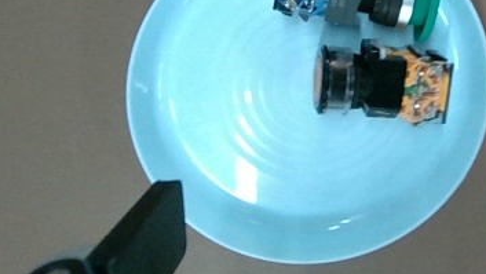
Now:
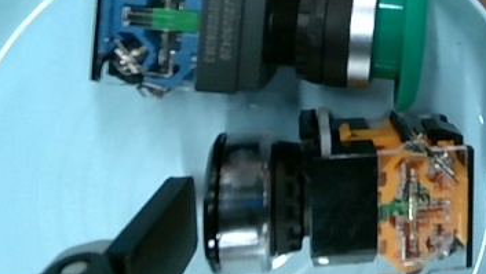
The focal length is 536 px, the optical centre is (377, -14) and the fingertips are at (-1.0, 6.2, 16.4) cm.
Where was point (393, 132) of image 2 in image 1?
[412, 54]
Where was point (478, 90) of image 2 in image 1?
[456, 37]
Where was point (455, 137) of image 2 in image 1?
[443, 58]
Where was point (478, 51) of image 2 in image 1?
[459, 17]
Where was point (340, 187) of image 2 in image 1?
[388, 75]
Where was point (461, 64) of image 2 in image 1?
[449, 23]
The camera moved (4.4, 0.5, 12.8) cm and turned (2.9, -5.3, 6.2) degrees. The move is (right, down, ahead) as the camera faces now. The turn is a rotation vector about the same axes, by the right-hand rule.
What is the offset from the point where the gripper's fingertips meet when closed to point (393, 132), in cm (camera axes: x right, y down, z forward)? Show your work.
Same point in image 1: (412, 54)
Lens distortion: small
With the camera's turn undone = (412, 54) rotated by (-2.9, 5.3, -6.2) degrees = (471, 76)
Shift in x = 471 − 393 = 78 px
Pixels from centre = 471 − 377 = 94 px
Depth = (focal length × move right − pixels from centre × move ahead) ÷ shift = (536 × 4.4 − 94 × 12.8) ÷ 78 = (2358.4 − 1203.2) ÷ 78 = 1155.2 ÷ 78 = 14.8 cm
Right of the camera = (x − centre x) × depth ÷ focal length = (393 − 377) × 14.8 ÷ 536 = 0.4 cm
Down from the camera = (y − centre y) × depth ÷ focal length = (132 − (-14)) × 14.8 ÷ 536 = 4.0 cm
Offset = (right, down, depth) − fingertips = (0.4, 4.0, 14.8) − (-1.0, 6.2, 16.4) = (1.4, -2.2, -1.6) cm
If I closed now, would that point be between the fingertips? no
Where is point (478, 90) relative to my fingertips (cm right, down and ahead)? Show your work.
Same point in image 1: (456, 37)
Lens distortion: small
With the camera's turn undone = (456, 37) rotated by (-2.9, 5.3, -6.2) degrees = (515, 54)
Shift in x = 515 − 478 = 37 px
Pixels from centre = 515 − 377 = 138 px
Depth = (focal length × move right − pixels from centre × move ahead) ÷ shift = (536 × 4.4 − 138 × 12.8) ÷ 37 = (2358.4 − 1766.4) ÷ 37 = 592 ÷ 37 = 16.0 cm
Right of the camera = (x − centre x) × depth ÷ focal length = (478 − 377) × 16.0 ÷ 536 = 3.0 cm
Down from the camera = (y − centre y) × depth ÷ focal length = (90 − (-14)) × 16.0 ÷ 536 = 3.1 cm
Offset = (right, down, depth) − fingertips = (3.0, 3.1, 16.0) − (-1.0, 6.2, 16.4) = (4.0, -3.1, -0.4) cm
If I closed now, would that point be between the fingertips? no
